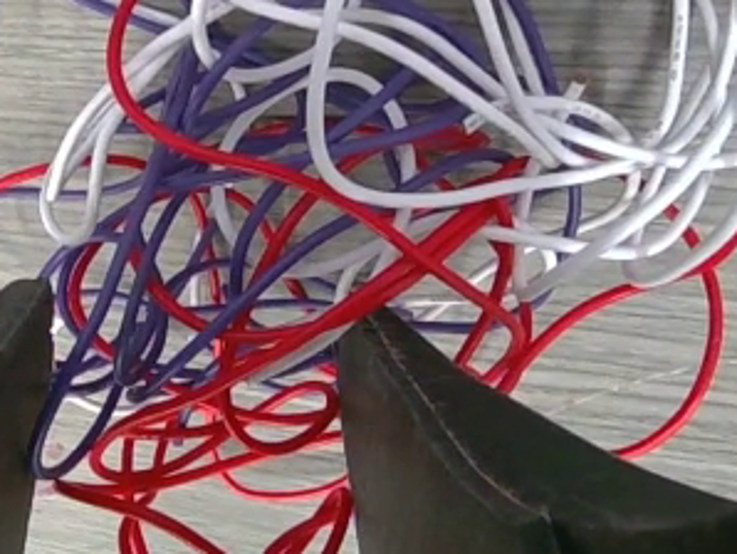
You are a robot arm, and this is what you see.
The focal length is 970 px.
### Based on this photo, what's the distance between the point at (33, 545) and the point at (678, 345) (cm)? Reply in plain English.
~17.5 centimetres

### The point at (584, 30) or the point at (33, 545), farther from camera? Reply in plain English.
The point at (33, 545), I'd say.

### Please compare the point at (87, 3) and the point at (451, 406) and say which is nearer to the camera. Reply in plain English.
I'd say the point at (451, 406).

### Estimate depth: the point at (678, 345). I need it in cm. Reply in plain English.
That's 18.8 centimetres.

### Estimate the distance from the camera to the point at (636, 508). I need it in cm. Reply in plain English.
Approximately 7.3 centimetres.

### need distance the point at (451, 406) to the point at (87, 3)
I need it in cm. Reply in plain English.
About 10.0 centimetres apart.

### depth from camera for the point at (683, 33)
I need it in cm. Reply in plain English.
It's about 15.0 centimetres away.

